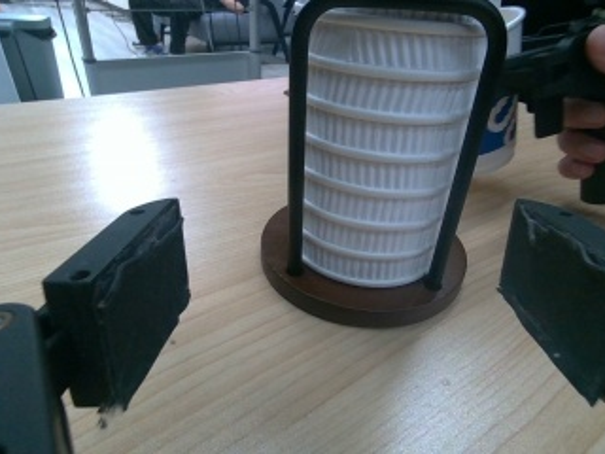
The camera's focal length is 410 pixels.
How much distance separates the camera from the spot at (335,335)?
17.5 cm.
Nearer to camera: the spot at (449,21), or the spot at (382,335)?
The spot at (449,21).
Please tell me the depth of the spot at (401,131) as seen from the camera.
14.8 cm.
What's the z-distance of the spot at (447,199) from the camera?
17.2 cm.
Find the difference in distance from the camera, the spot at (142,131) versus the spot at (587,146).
12.8 cm.
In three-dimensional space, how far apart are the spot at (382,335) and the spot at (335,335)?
2.0 cm.
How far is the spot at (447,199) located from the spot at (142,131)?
29.4 cm.
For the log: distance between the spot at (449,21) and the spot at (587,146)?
17.0 cm.
